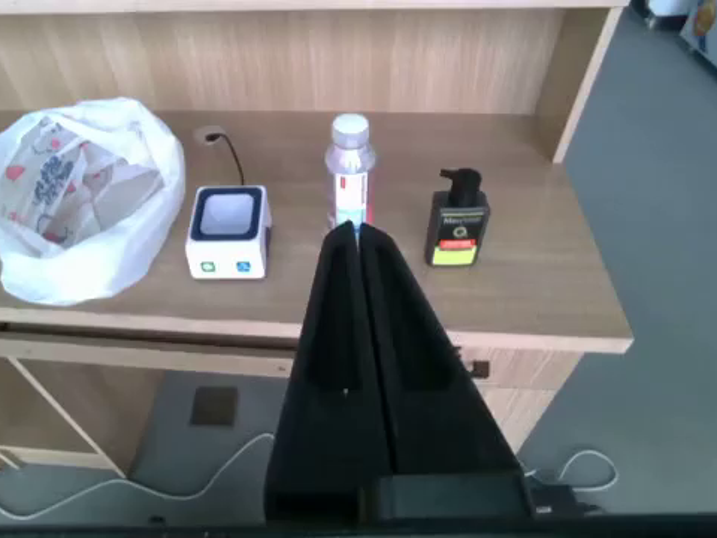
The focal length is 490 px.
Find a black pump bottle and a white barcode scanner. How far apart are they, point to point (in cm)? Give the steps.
Black pump bottle: at (457, 221), depth ~ 57.8 cm
White barcode scanner: at (229, 232), depth ~ 61.3 cm
Offset across the image ~ 27.8 cm
Depth offset = 61.3 - 57.8 = 3.5 cm
Straight-line distance = sqrt(offset across the image**2 + depth offset**2) = sqrt(27.8**2 + 3.5**2) = 28.0 cm
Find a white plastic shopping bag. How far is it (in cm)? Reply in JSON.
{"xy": [76, 192], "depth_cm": 72.9}
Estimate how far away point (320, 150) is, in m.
0.809
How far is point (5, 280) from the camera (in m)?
0.615
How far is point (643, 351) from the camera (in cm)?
144.3
